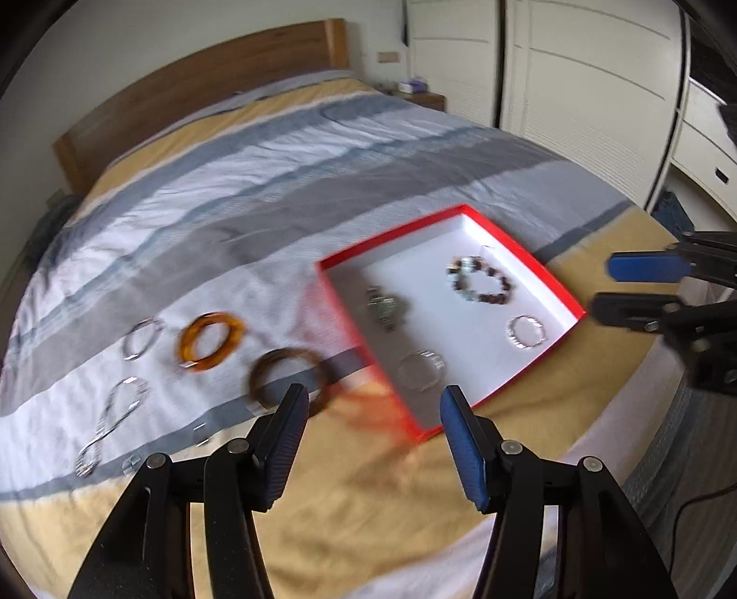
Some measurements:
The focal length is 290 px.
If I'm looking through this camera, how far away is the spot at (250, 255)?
around 371 mm

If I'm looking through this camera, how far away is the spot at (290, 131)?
around 781 mm

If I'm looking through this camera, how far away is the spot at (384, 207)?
around 412 mm

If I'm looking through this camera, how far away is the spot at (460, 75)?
around 1285 mm

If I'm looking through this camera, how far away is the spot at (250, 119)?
around 999 mm

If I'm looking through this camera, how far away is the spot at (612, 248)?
around 334 mm

